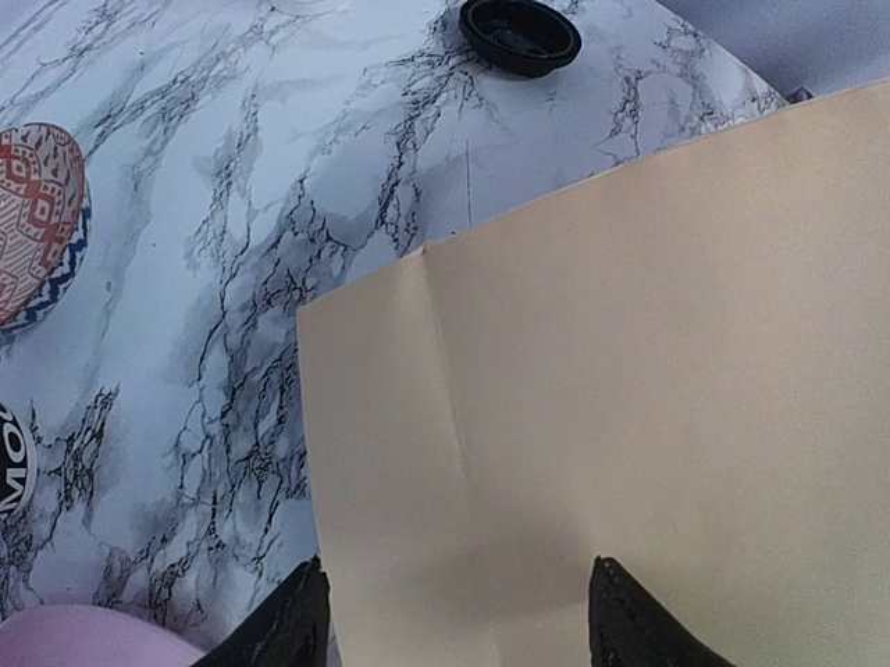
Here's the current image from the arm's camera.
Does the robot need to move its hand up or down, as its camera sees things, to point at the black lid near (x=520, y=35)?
Up
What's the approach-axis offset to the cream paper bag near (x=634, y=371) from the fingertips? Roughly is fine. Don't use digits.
Two centimetres
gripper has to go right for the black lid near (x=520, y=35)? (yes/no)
Yes
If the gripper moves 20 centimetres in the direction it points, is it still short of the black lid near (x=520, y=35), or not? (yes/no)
Yes
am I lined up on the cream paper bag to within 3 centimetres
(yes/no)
No
